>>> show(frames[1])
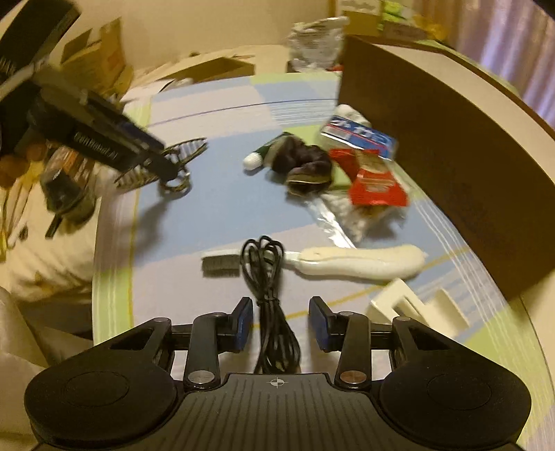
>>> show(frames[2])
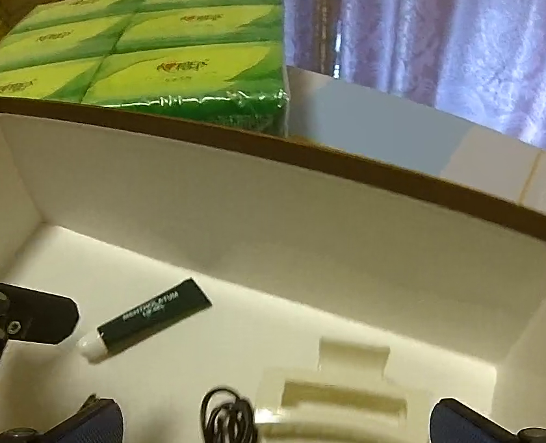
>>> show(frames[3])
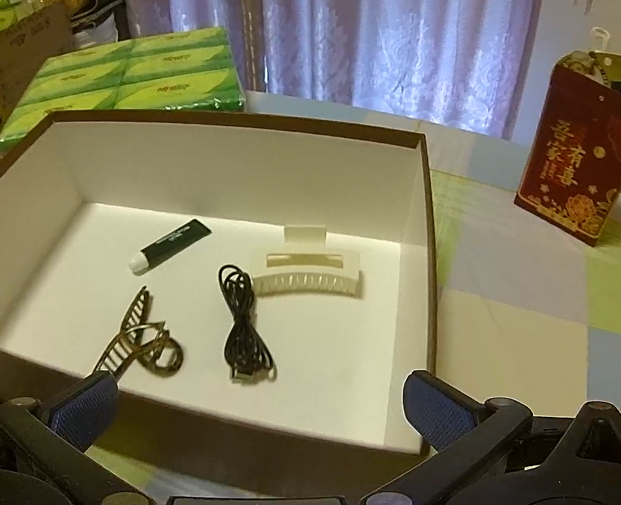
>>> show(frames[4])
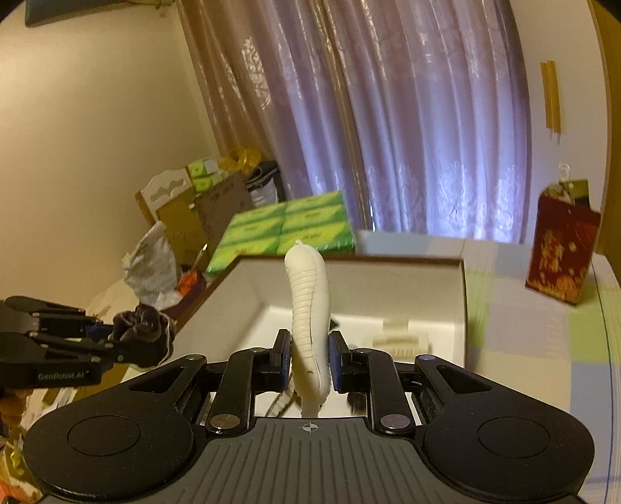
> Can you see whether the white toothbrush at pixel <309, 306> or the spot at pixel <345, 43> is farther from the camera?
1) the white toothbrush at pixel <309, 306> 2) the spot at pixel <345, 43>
2) the spot at pixel <345, 43>
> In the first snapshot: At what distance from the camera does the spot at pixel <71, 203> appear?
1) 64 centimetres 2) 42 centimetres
2) 42 centimetres
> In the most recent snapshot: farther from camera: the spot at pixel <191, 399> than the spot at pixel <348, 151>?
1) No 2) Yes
1) No
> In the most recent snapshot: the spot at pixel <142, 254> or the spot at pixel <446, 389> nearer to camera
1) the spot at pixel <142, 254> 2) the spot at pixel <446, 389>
2) the spot at pixel <446, 389>
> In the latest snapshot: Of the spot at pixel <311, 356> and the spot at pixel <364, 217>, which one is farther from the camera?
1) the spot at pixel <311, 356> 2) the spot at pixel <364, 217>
2) the spot at pixel <364, 217>
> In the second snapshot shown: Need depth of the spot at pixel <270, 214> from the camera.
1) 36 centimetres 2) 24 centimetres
2) 24 centimetres
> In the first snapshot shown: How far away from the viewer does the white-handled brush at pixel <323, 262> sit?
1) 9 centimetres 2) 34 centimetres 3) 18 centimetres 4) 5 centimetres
3) 18 centimetres
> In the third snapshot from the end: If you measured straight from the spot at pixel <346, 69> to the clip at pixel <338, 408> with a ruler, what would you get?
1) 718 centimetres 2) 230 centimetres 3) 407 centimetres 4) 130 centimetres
4) 130 centimetres
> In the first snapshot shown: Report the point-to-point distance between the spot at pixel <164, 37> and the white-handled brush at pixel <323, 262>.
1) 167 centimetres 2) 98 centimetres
1) 167 centimetres
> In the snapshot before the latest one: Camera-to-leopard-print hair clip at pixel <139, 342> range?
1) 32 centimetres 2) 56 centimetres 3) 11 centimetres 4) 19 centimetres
1) 32 centimetres
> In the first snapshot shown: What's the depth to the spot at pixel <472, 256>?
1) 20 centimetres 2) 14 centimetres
1) 20 centimetres
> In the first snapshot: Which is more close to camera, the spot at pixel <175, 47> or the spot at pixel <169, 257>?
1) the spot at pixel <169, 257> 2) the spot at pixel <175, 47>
1) the spot at pixel <169, 257>
